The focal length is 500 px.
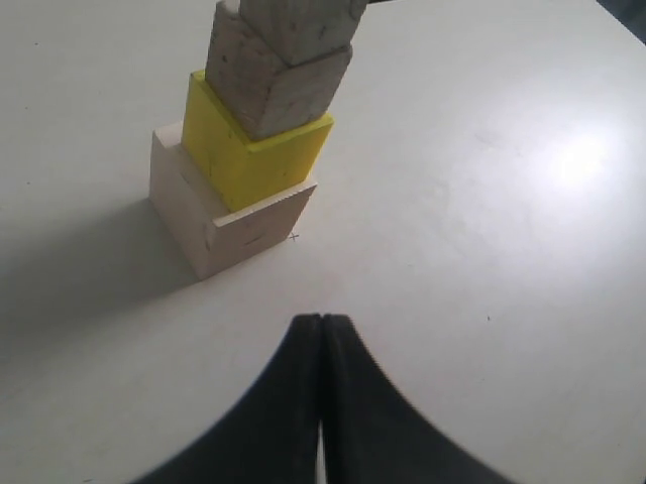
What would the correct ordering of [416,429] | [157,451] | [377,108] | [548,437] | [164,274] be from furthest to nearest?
[377,108] → [548,437] → [164,274] → [157,451] → [416,429]

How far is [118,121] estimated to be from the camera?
1.353 feet

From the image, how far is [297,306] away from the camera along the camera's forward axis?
1.227ft

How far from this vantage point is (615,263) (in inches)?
19.92

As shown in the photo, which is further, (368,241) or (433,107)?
(433,107)

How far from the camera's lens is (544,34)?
703mm

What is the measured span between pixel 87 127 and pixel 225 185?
178 mm

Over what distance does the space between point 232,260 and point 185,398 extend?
97 millimetres

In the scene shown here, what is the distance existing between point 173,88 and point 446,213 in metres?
0.276

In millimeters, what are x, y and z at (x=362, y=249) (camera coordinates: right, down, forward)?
(35, 25, 419)

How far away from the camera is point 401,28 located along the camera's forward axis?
0.604 meters

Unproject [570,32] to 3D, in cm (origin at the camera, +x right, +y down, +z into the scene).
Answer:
(36.3, -27.2, 73.1)

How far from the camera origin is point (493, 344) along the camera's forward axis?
0.410 metres

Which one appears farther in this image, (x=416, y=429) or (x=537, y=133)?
(x=537, y=133)

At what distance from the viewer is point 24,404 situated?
290mm

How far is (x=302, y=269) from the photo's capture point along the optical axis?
391mm

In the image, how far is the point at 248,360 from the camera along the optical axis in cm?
34.3

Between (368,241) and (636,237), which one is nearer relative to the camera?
(368,241)

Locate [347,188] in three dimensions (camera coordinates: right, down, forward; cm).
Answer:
(2.4, -2.9, 45.0)

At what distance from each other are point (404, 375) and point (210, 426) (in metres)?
0.144

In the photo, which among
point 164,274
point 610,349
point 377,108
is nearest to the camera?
point 164,274

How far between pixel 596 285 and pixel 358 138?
10.56 inches

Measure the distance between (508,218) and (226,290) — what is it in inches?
11.41
